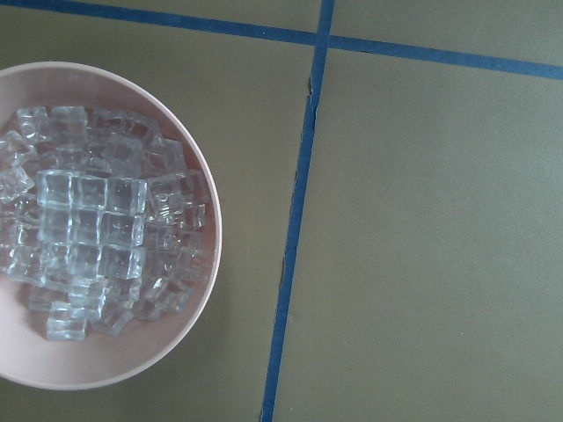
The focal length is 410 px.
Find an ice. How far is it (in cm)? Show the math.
Location: (67, 321)
Edges: (47, 320), (86, 320)
Size in pixels = 86 - 47 = 39 px
Actual size ~ 2.7 cm
Distance = focal length * actual size / size in pixels = 410 * 2.7 / 39 = 28.4 cm
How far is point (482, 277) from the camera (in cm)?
33.8
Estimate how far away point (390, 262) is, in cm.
33.9
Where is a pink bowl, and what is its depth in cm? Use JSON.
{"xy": [98, 360], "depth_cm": 28.1}
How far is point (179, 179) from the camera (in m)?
0.280
